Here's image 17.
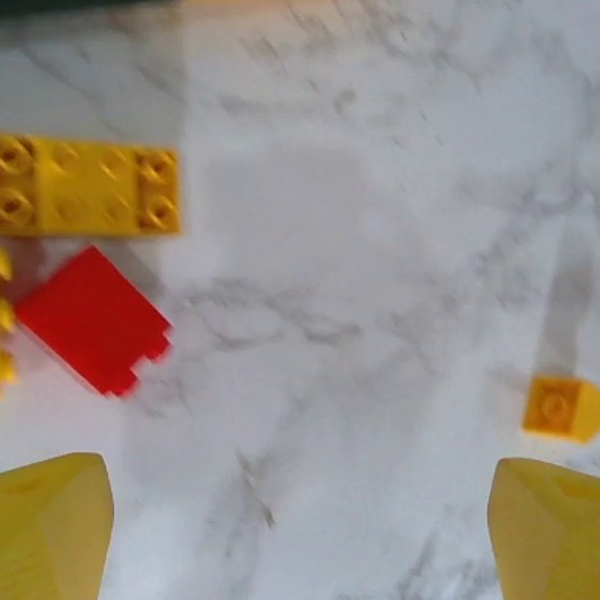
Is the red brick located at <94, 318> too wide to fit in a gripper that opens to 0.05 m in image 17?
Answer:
no
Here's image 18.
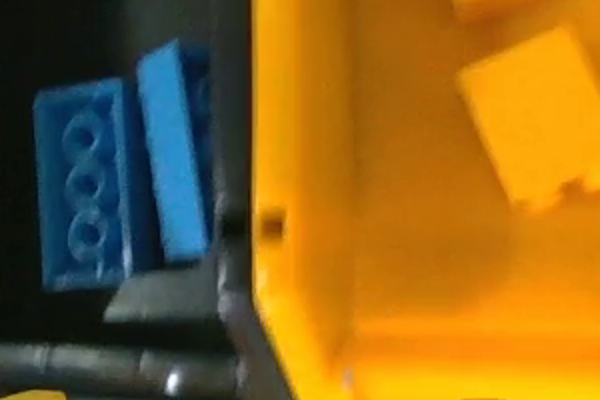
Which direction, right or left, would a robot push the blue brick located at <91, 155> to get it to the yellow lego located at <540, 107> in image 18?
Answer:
right
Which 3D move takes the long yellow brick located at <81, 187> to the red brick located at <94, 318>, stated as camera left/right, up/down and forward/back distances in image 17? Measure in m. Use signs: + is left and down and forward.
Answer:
(-0.008, 0.043, -0.011)
